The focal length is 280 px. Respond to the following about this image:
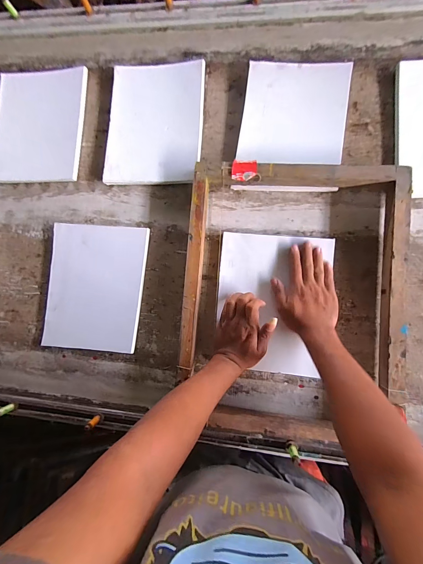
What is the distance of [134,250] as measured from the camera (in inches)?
23.33

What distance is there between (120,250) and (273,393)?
1.418 ft

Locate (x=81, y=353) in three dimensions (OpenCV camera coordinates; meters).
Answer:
(-0.281, 0.154, 0.599)

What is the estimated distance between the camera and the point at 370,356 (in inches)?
20.79

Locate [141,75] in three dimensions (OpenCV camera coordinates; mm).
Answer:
(-152, -450, 604)

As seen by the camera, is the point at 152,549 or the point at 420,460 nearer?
the point at 152,549

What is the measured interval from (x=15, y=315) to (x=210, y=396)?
1.615 ft

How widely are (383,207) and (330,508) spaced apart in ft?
1.828

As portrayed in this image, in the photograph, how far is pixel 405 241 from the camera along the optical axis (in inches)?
19.43

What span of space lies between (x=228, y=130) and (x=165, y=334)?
0.460m

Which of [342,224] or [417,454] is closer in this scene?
[417,454]

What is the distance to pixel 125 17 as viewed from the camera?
0.604 meters

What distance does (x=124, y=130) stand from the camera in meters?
0.613

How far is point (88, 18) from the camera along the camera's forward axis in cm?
62.1

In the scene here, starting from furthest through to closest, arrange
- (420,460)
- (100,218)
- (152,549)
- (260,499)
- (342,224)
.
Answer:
(100,218)
(342,224)
(260,499)
(420,460)
(152,549)

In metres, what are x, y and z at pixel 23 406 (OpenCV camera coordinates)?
(-0.381, 0.252, 0.563)

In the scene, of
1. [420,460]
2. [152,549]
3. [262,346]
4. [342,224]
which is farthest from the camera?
[342,224]

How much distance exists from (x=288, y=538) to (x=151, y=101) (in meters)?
0.759

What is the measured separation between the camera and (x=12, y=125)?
643mm

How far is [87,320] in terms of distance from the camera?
0.599 m

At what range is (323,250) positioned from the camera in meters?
0.540

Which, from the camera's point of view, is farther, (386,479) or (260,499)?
(260,499)

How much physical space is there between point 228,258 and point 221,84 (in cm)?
38.7
